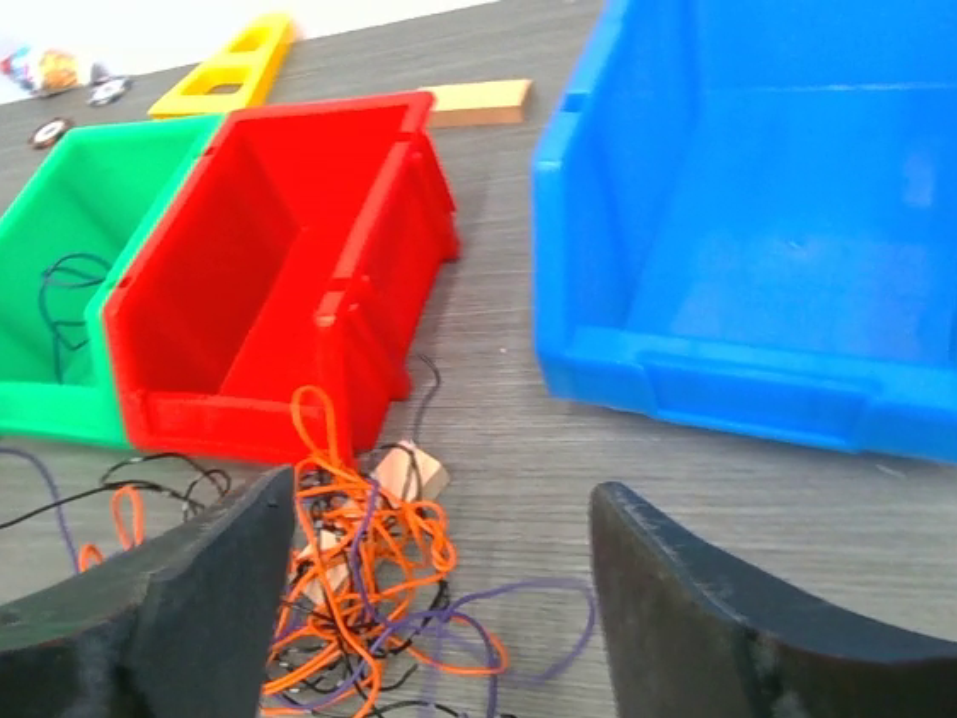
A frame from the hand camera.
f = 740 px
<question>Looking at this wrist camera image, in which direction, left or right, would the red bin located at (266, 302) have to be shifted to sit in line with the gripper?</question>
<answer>right</answer>
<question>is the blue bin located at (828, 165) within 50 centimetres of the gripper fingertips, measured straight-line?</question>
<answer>yes</answer>
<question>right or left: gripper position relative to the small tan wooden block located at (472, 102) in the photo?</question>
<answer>left</answer>
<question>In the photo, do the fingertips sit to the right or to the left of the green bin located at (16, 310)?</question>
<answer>right</answer>
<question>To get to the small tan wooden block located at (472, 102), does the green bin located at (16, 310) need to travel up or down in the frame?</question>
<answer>up</answer>
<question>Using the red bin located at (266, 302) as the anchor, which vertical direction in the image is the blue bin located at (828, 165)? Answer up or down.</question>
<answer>up</answer>
